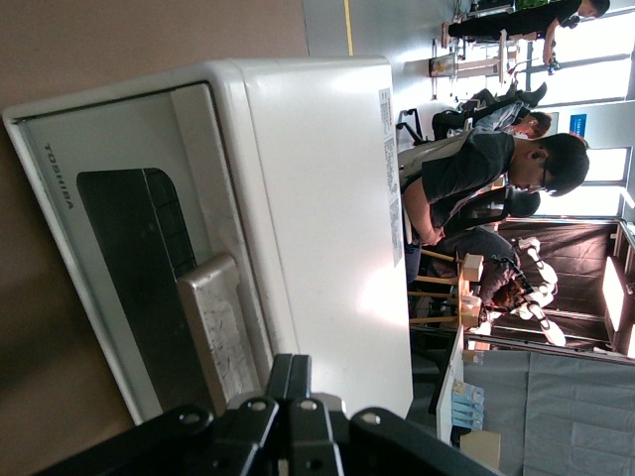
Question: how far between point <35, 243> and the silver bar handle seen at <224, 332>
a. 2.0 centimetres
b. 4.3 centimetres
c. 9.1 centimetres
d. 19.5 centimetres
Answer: d

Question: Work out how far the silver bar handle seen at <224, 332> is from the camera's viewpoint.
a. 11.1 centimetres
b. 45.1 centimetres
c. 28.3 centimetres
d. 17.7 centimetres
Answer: d

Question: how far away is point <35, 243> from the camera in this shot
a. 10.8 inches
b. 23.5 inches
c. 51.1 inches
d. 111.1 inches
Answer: a

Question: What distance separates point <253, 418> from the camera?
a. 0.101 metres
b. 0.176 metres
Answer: a

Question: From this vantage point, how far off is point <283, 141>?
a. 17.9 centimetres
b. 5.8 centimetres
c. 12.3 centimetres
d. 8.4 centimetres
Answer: a

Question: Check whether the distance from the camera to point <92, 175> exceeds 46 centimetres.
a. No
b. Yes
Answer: a

